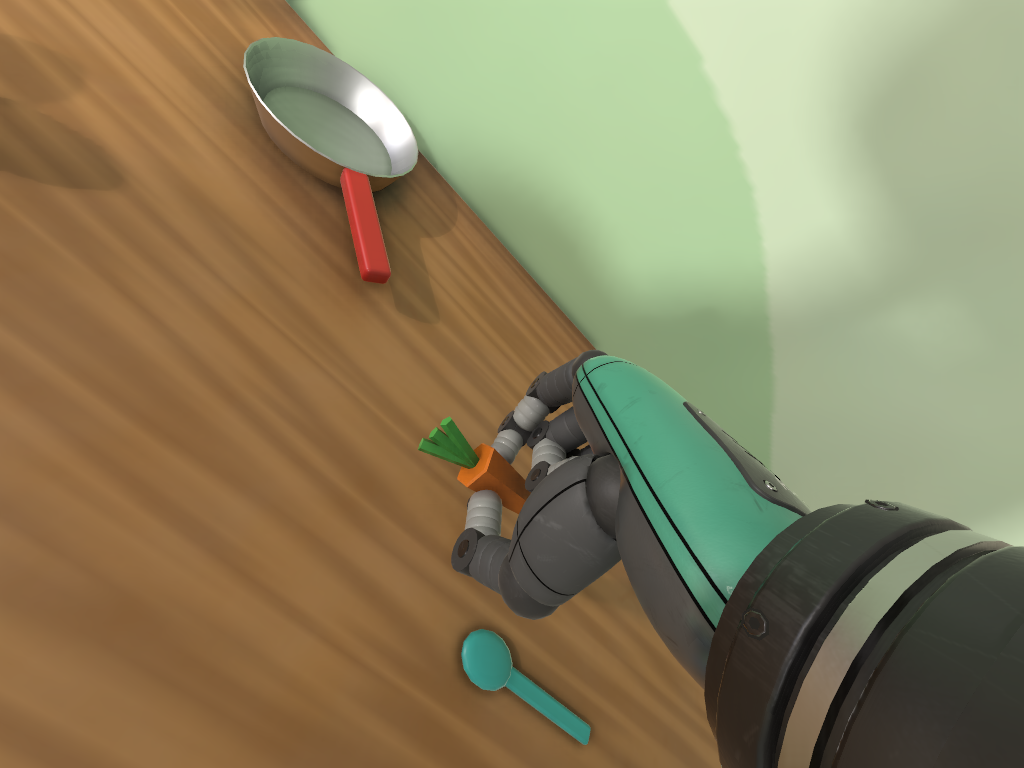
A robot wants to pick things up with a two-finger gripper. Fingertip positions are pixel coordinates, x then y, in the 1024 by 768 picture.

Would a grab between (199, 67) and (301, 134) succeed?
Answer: Yes

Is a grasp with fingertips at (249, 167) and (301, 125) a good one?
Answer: Yes

